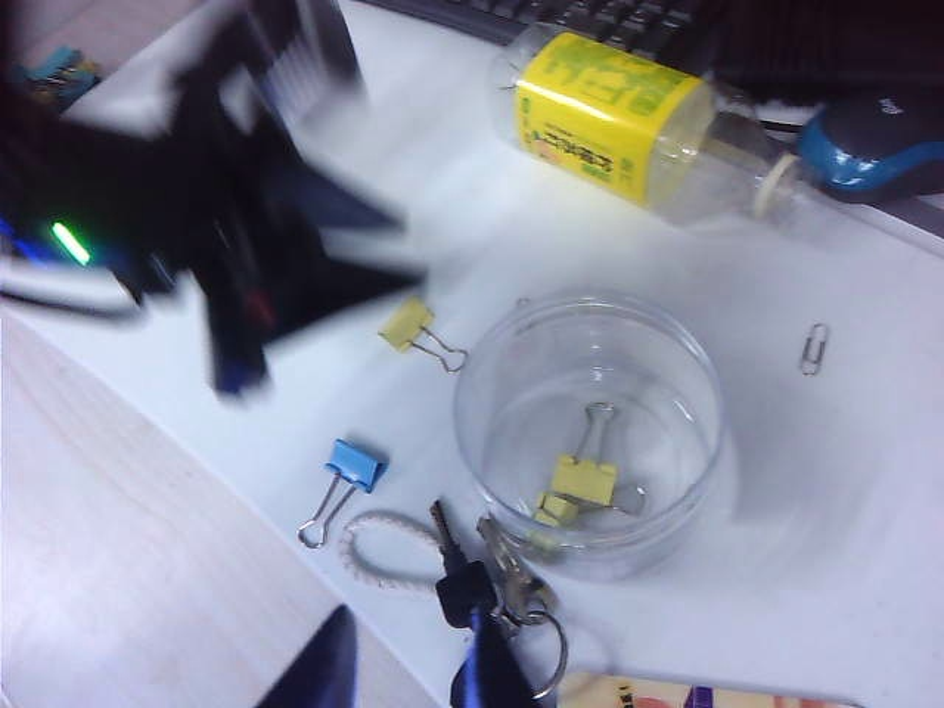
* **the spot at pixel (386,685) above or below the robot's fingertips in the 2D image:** below
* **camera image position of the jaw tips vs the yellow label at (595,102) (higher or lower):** lower
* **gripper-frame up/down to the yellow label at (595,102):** 0.5 in up
